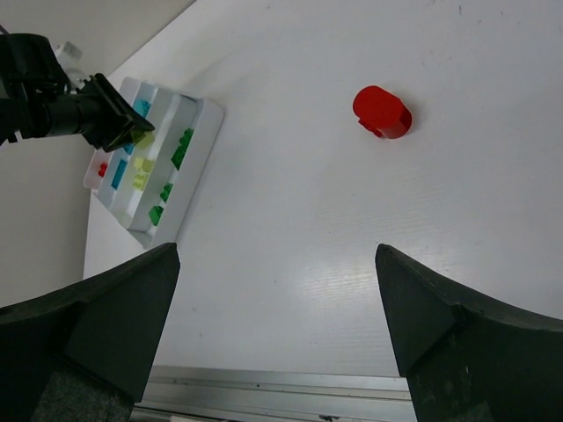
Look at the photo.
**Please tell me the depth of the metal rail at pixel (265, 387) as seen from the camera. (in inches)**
roughly 17.0 inches

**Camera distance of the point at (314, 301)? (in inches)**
roughly 16.1 inches

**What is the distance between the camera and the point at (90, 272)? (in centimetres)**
roughly 75.2 centimetres

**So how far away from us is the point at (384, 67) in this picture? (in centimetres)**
roughly 41.0 centimetres

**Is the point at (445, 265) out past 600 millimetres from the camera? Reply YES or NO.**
NO

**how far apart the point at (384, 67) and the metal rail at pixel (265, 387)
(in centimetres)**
roughly 42.0 centimetres

